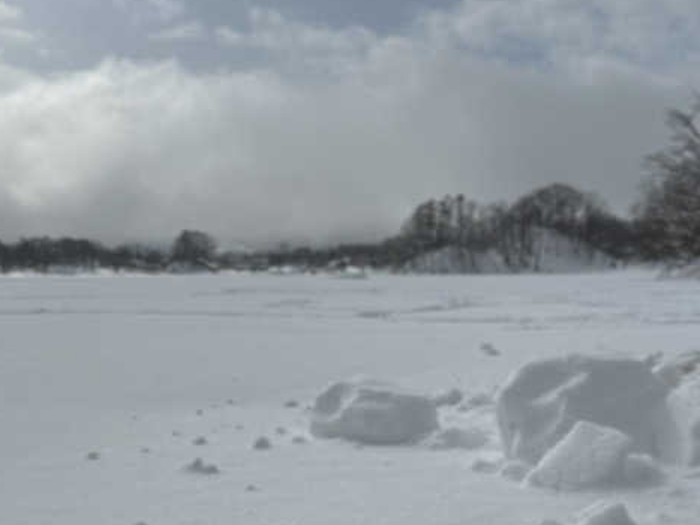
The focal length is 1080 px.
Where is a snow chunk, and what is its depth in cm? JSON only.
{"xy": [582, 402], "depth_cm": 302.4}
